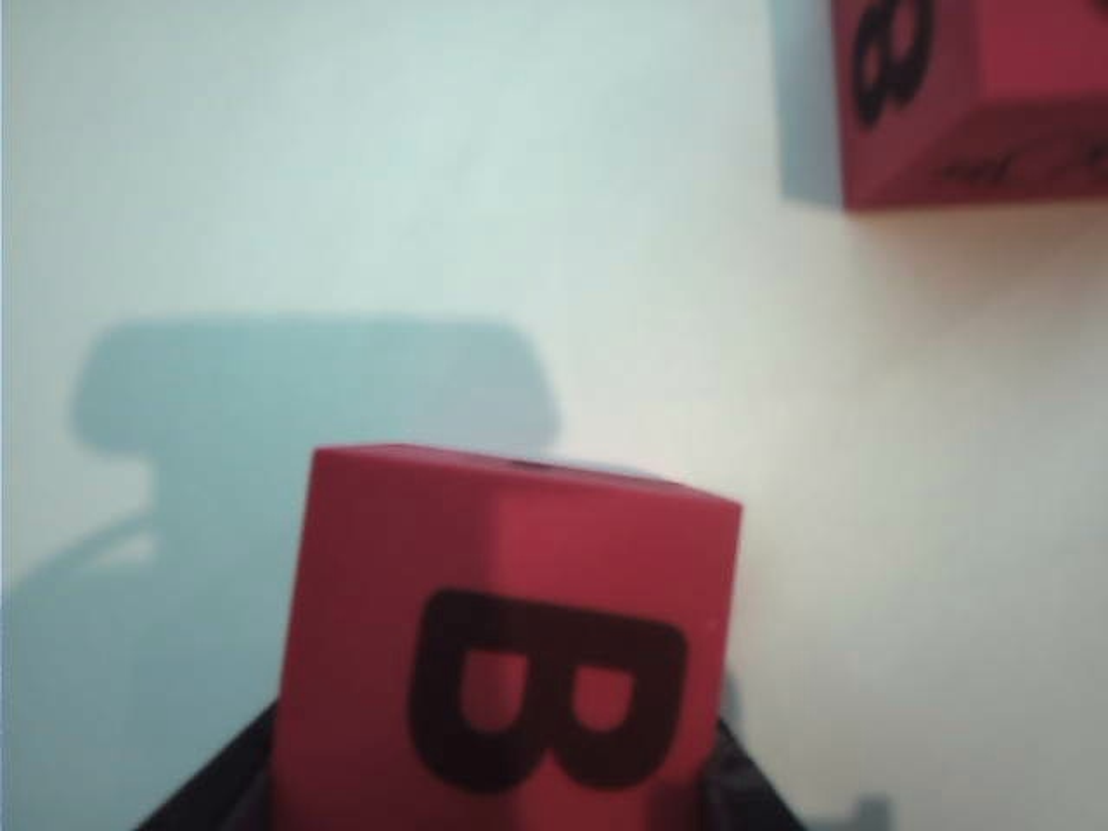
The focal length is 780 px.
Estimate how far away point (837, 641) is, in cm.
14.2
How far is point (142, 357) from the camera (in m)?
0.15
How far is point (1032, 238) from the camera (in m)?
0.14
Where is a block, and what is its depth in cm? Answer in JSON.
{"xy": [509, 622], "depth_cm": 9.1}
